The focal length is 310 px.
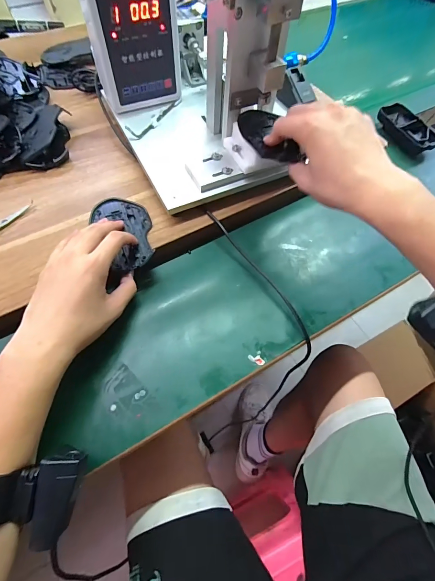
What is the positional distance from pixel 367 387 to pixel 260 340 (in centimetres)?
26.5

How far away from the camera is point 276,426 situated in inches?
28.61

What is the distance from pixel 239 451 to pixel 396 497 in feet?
1.80

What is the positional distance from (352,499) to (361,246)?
1.139 feet

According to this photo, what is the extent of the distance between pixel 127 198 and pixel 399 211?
31.7 centimetres

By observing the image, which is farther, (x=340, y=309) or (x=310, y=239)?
(x=310, y=239)

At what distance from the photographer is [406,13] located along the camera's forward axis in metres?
1.05

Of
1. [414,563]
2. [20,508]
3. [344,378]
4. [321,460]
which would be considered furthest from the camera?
[344,378]

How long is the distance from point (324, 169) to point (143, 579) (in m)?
0.49

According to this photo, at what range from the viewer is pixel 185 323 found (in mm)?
364

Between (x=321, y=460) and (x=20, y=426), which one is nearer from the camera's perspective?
(x=20, y=426)

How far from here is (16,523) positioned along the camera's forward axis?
24.5 cm

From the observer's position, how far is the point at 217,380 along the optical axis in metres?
0.34

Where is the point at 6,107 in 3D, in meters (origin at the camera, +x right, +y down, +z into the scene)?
(-0.319, -0.277, 0.471)

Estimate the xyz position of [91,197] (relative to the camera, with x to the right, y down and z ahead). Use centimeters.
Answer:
(-17.1, -12.6, 42.0)

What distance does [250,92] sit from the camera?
1.208ft

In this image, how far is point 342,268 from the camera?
0.42 metres

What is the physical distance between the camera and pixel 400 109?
541 millimetres

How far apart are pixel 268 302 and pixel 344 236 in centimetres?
15.4

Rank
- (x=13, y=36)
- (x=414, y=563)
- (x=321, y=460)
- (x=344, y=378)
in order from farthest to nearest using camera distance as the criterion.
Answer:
(x=13, y=36) → (x=344, y=378) → (x=321, y=460) → (x=414, y=563)

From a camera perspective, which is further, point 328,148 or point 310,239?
point 310,239

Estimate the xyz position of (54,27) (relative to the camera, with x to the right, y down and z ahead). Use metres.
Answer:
(-0.365, -0.587, 0.694)

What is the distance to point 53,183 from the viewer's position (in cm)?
42.5
